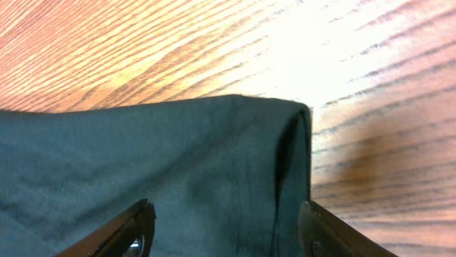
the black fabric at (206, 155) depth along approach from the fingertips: 5.2 cm
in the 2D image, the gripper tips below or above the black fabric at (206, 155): below
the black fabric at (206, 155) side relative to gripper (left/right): left
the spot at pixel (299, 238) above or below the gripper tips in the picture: below
